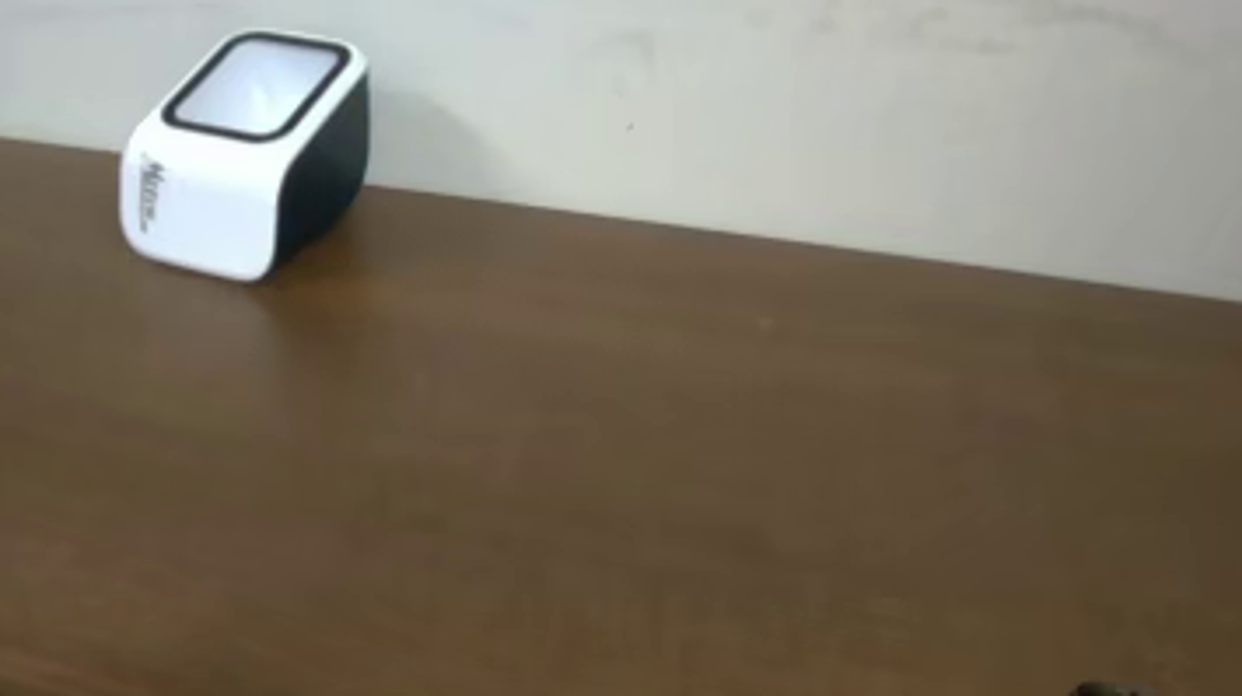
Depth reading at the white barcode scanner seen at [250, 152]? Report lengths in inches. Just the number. 20.8
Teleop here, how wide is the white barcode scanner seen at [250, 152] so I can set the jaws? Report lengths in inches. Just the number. 4.6
